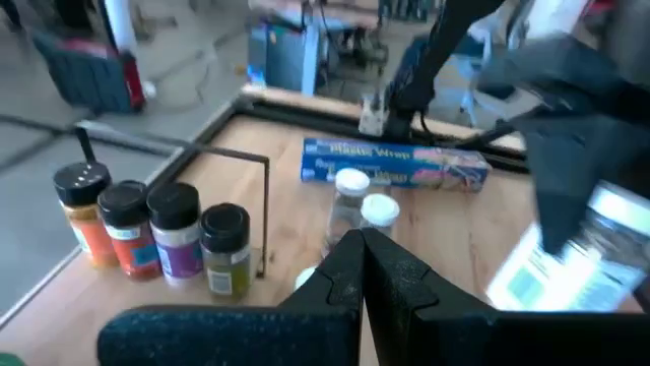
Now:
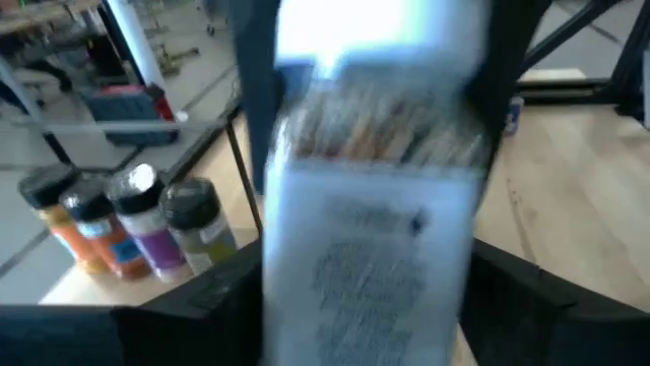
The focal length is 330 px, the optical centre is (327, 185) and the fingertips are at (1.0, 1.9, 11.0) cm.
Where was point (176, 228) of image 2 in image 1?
[209, 248]
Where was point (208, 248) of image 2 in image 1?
[233, 269]
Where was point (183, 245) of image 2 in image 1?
[209, 262]
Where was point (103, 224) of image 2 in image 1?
[134, 230]
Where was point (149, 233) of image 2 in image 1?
[178, 246]
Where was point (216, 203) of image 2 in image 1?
[248, 231]
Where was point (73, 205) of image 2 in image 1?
[111, 210]
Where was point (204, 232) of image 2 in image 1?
[235, 255]
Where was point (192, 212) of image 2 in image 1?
[230, 238]
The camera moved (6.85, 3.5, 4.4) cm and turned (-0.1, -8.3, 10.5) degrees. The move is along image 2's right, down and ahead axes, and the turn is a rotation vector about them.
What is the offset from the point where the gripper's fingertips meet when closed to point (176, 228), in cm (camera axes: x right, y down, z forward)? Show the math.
In image 1: (209, 248)
Lens distortion: small
With the camera's turn undone = (209, 248) rotated by (0.1, 8.3, -10.5) degrees = (273, 261)
Parallax in x = 273 - 176 = 97 px
Pixels from centre = 273 - 327 = -54 px
Depth = (focal length * move right - pixels from centre * move ahead) / parallax = (330 * 6.85 - (-54) * 4.4) / 97 = (2260.5 - (-237.6)) / 97 = 2498.1 / 97 = 25.8 cm
Right of the camera = (x - centre x) * depth / focal length = (176 - 327) * 25.8 / 330 = -11.8 cm
Down from the camera = (y - centre y) * depth / focal length = (228 - 185) * 25.8 / 330 = 3.4 cm
Offset = (right, down, depth) - fingertips = (-11.8, 3.4, 25.8) - (1.0, 1.9, 11.0) = (-12.8, 1.5, 14.8) cm
If I closed now, would that point be between the fingertips? no
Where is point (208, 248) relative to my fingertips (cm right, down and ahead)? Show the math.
In image 1: (233, 269)
Lens distortion: small
With the camera's turn undone = (233, 269) rotated by (0.1, 8.3, -10.5) degrees = (299, 277)
Parallax in x = 299 - 208 = 91 px
Pixels from centre = 299 - 327 = -28 px
Depth = (focal length * move right - pixels from centre * move ahead) / parallax = (330 * 6.85 - (-28) * 4.4) / 91 = (2260.5 - (-123.2)) / 91 = 2383.7 / 91 = 26.2 cm
Right of the camera = (x - centre x) * depth / focal length = (208 - 327) * 26.2 / 330 = -9.4 cm
Down from the camera = (y - centre y) * depth / focal length = (248 - 185) * 26.2 / 330 = 5.0 cm
Offset = (right, down, depth) - fingertips = (-9.4, 5.0, 26.2) - (1.0, 1.9, 11.0) = (-10.4, 3.1, 15.2) cm
If I closed now, would that point be between the fingertips? no
